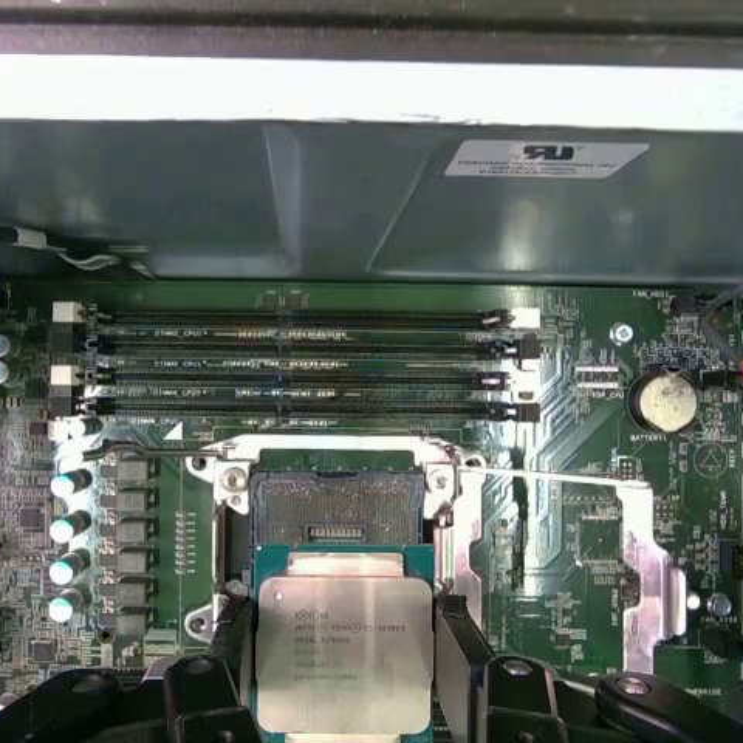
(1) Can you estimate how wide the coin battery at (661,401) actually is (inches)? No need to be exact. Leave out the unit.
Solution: 1
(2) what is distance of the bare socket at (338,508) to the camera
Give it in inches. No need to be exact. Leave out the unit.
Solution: 8
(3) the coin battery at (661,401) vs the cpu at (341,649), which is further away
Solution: coin battery
